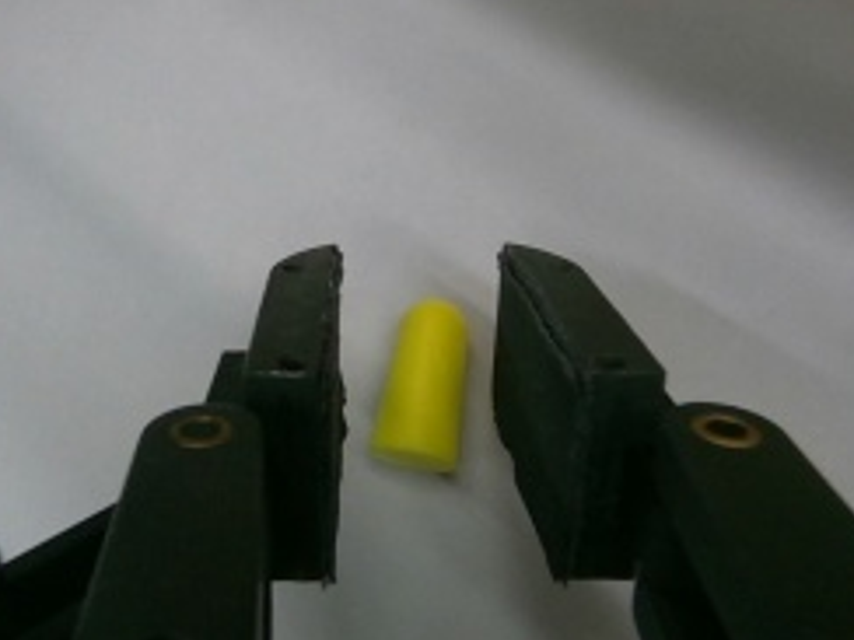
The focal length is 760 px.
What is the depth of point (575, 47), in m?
0.139
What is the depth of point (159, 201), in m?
0.137
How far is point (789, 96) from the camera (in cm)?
12.9
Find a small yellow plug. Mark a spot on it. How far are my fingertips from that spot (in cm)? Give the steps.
Where the fingertips would meet: at (415, 306), depth ≈ 11.2 cm
Small yellow plug: at (421, 379), depth ≈ 11.0 cm
Forward = object depth - fingertip depth = 11.0 - 11.2 = -0.2 cm
Right of the fingertips ≈ 0.1 cm
Down from the fingertips ≈ 1.0 cm
Distance = √(forward² + right² + down²) = √((-0.2)² + 0.1² + 1.0²) = 1.0 cm
